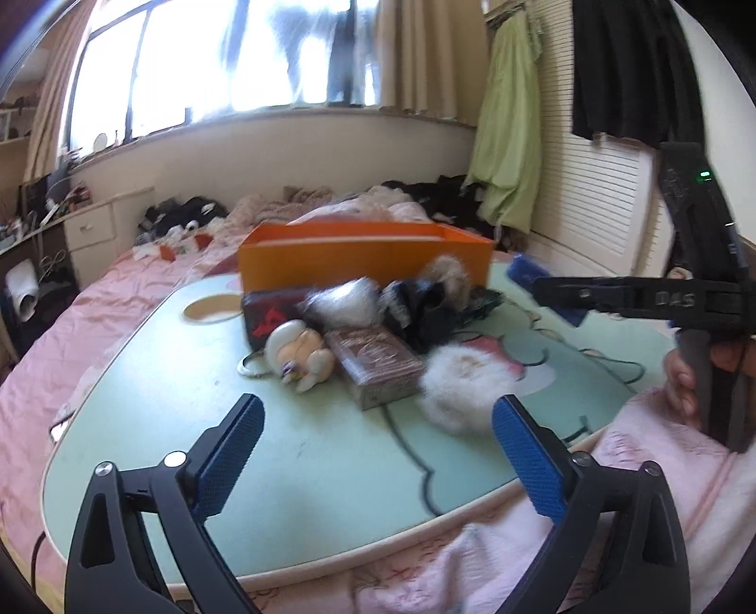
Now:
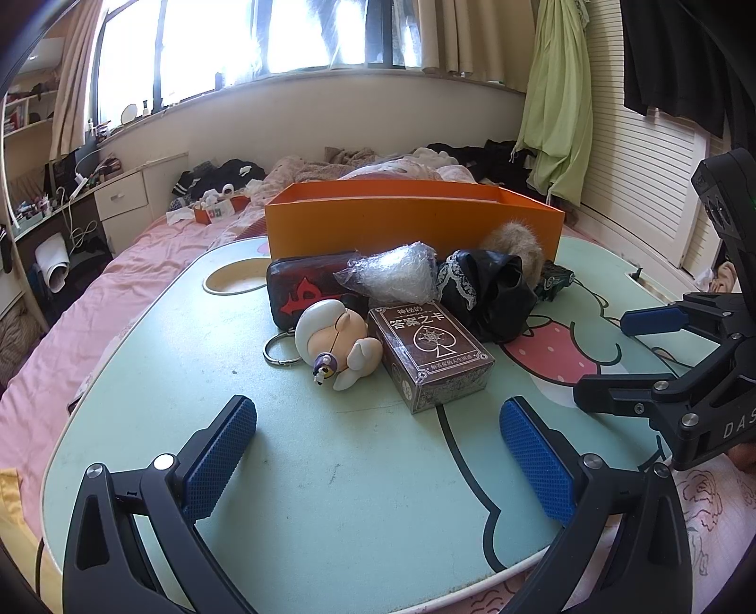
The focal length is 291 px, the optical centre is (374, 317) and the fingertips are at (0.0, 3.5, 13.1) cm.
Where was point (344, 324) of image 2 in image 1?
[304, 338]
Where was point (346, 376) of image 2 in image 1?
[306, 379]
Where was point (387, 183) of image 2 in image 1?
[341, 226]
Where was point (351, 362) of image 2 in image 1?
[311, 366]
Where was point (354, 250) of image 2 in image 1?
[312, 284]
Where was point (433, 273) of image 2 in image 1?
[374, 301]
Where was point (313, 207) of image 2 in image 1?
[278, 247]
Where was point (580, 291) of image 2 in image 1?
[512, 309]
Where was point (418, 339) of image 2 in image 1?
[364, 353]
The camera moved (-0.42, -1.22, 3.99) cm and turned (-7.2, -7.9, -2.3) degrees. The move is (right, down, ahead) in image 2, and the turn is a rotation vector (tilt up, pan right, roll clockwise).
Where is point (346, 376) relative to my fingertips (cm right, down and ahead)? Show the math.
In image 1: (306, 379)
Lens distortion: small
With the camera's turn undone = (306, 379) rotated by (7.2, 7.9, 2.3) degrees = (347, 339)
Shift in y = 339 - 376 = -37 px
Pixels from centre = 339 - 317 = 22 px
Depth = (focal length * move down - pixels from centre * move ahead) / shift = (291 * (-1.22) - 22 * 3.99) / (-37) = (-355.02 - 87.78) / (-37) = -442.8 / (-37) = 12.0 cm
Right of the camera = (x - centre x) * depth / focal length = (346 - 374) * 12.0 / 291 = -1.2 cm
Down from the camera = (y - centre y) * depth / focal length = (376 - 317) * 12.0 / 291 = 2.4 cm
From the fingertips = (right, down, depth) - fingertips = (-1.2, 2.4, 12.0) - (0.0, 3.5, 13.1) = (-1.2, -1.1, -1.1) cm
Is that point where the fingertips would close? maybe
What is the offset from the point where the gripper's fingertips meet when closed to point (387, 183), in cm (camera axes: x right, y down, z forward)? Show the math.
In image 1: (341, 226)
Lens distortion: small
With the camera's turn undone = (341, 226) rotated by (7.2, 7.9, 2.3) degrees = (385, 184)
Shift in x = 385 - 387 = -2 px, too small to triangulate
Depth: about 28.1 cm
Right of the camera: about 1.4 cm
Down from the camera: about -14.0 cm
From the fingertips = (right, down, depth) - fingertips = (1.4, -14.0, 28.1) - (0.0, 3.5, 13.1) = (1.4, -17.5, 15.0) cm
Is that point where the fingertips would close? no
